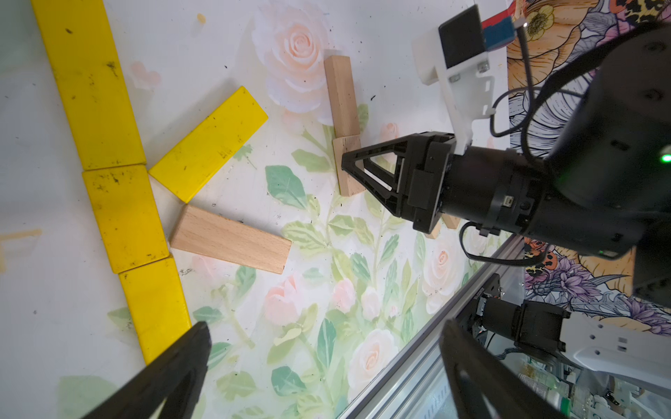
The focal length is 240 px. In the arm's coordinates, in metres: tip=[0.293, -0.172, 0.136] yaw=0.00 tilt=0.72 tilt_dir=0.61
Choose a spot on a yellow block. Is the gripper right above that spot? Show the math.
Yellow block: at (125, 218)
Spot straight below the gripper: (244, 260)
Offset right in the picture ≈ -0.071 m
Offset up in the picture ≈ 0.038 m
Picture right, in the arm's axes = (cos(yaw), sin(yaw)) = (cos(0.00), sin(0.00)) = (1.000, 0.000)
Picture up, in the arm's axes = (-sin(yaw), cos(yaw)) = (0.000, 1.000)
Move = offset right * picture right + offset up * picture up = -0.071 * (1.000, 0.000) + 0.038 * (0.000, 1.000) = (-0.071, 0.038) m
Goal = tip + move = (0.293, -0.172) + (-0.071, 0.038) = (0.222, -0.134) m
Length of the move = sqrt((-0.071)^2 + 0.038^2) = 0.081 m
Lined up (within 0.02 m)? 0.081 >= 0.02, so no
